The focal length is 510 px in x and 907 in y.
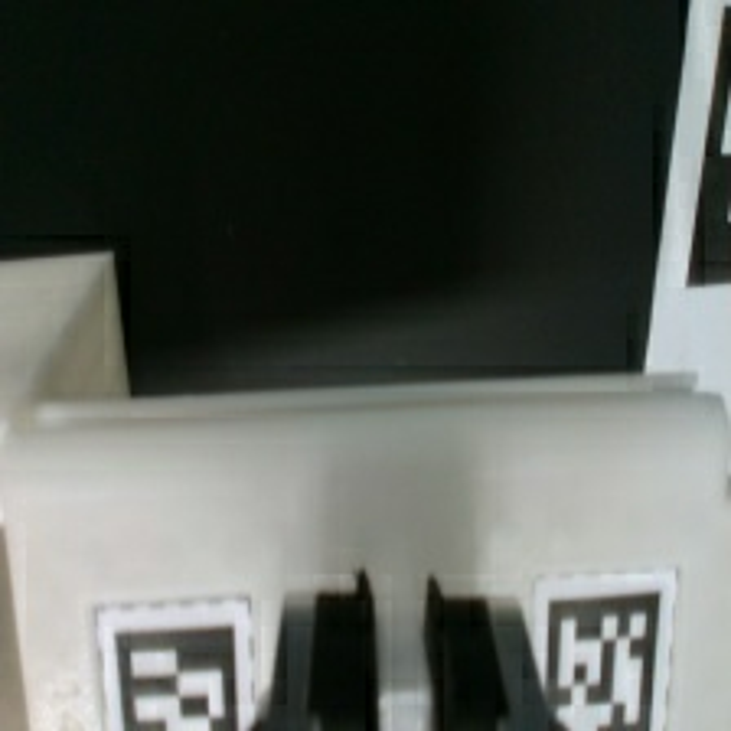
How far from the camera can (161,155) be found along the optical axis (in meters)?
0.132

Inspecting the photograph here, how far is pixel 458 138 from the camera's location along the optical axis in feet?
0.472

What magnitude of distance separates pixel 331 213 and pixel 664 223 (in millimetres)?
103

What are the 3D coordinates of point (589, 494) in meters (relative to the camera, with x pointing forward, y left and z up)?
(0.082, -0.035, -0.012)

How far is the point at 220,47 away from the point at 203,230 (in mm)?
27

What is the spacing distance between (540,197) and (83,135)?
0.404ft

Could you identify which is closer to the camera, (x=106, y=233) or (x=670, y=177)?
(x=106, y=233)

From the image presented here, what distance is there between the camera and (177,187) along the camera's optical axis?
5.29 inches

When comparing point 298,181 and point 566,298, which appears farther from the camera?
point 566,298

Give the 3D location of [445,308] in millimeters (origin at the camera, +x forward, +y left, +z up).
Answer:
(154, -22, 9)

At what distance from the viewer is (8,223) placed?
12.9cm

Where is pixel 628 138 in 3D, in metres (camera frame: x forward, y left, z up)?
(0.152, -0.076, 0.037)

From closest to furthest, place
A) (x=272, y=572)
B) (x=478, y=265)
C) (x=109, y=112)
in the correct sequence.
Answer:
(x=272, y=572) → (x=109, y=112) → (x=478, y=265)

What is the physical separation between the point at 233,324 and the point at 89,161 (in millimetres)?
42

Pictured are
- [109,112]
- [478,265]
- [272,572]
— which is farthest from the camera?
[478,265]

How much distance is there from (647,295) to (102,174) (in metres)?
0.160

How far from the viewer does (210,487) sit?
78 mm

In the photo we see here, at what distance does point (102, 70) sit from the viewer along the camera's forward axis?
0.126 metres

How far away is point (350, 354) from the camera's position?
152 millimetres

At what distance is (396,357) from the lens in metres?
0.155

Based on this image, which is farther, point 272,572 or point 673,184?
point 673,184

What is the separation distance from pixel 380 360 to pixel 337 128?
40 millimetres

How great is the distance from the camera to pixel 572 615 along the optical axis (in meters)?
0.085
